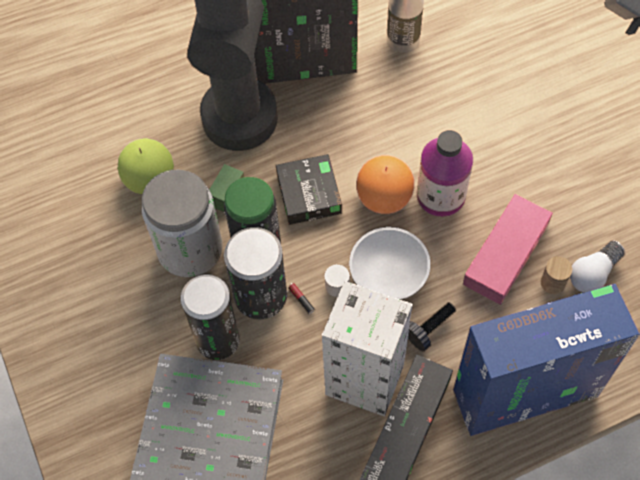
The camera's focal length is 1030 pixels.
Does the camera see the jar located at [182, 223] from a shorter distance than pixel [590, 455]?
yes
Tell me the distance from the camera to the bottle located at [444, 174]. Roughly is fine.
1.2 metres
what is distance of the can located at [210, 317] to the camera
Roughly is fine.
1.1 metres
